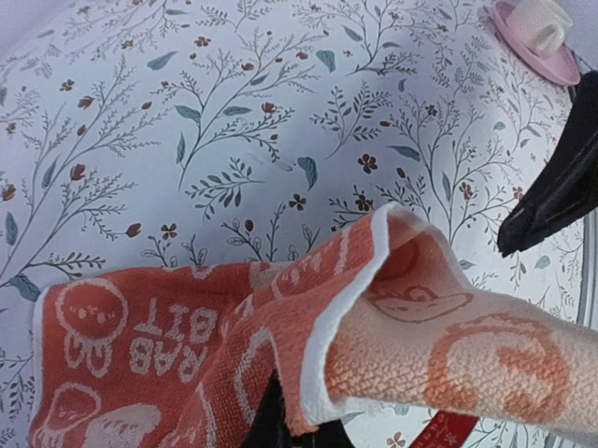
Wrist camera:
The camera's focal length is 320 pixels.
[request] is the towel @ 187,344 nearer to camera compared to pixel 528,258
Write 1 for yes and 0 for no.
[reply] 1
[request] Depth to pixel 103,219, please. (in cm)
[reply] About 20.0 centimeters.
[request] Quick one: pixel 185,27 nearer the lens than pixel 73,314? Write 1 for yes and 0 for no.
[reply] 0
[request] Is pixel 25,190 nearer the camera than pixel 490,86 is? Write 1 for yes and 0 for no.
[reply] 1
